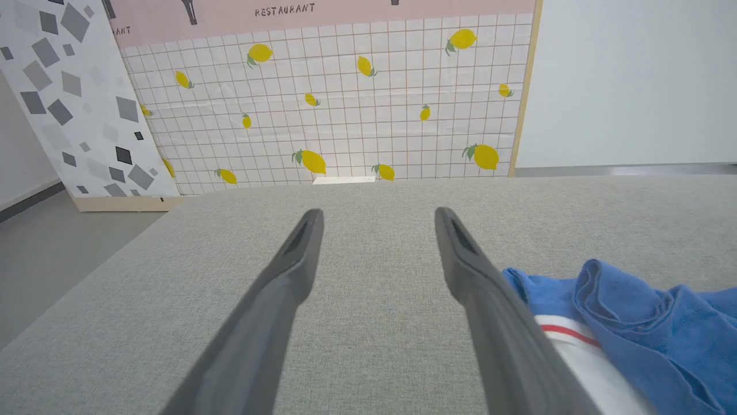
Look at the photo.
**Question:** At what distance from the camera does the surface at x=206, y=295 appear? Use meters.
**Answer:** 0.273 meters.

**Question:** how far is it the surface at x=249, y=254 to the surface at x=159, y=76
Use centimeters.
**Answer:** Roughly 92.8 centimeters.

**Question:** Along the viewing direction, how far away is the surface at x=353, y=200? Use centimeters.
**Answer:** Around 41.7 centimeters.

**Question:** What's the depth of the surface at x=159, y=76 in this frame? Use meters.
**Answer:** Roughly 0.908 meters from the viewpoint.

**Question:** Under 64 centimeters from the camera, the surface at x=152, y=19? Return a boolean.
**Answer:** False

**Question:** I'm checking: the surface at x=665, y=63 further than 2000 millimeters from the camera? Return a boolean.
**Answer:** False

